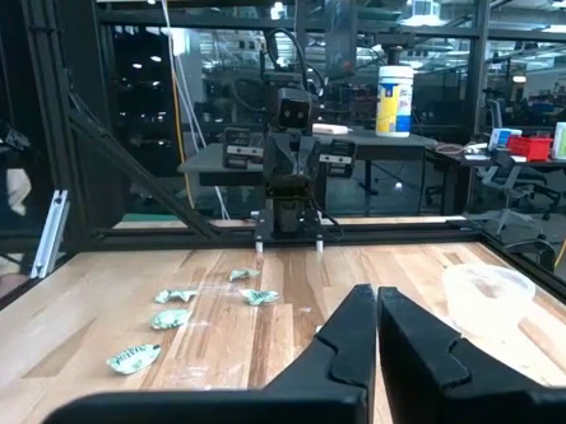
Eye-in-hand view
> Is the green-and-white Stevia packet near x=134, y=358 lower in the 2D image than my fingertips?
yes
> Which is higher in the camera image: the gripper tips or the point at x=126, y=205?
the point at x=126, y=205
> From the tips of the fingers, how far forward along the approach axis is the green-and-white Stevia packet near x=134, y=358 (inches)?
9.9
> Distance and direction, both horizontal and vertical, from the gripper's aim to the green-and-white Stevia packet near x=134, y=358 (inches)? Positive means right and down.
(-8.8, 8.5)
